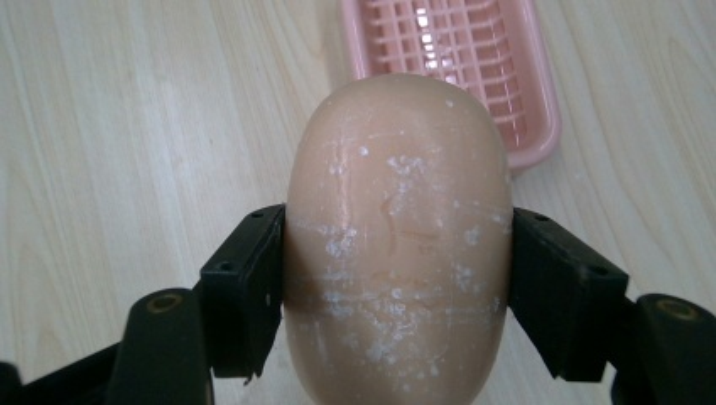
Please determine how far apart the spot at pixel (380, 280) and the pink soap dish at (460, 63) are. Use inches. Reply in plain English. About 6 inches apart.
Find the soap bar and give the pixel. (397, 245)
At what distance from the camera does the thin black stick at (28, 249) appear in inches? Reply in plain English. I don't see a thin black stick.
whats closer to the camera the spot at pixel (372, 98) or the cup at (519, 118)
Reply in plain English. I can't see the cup here.
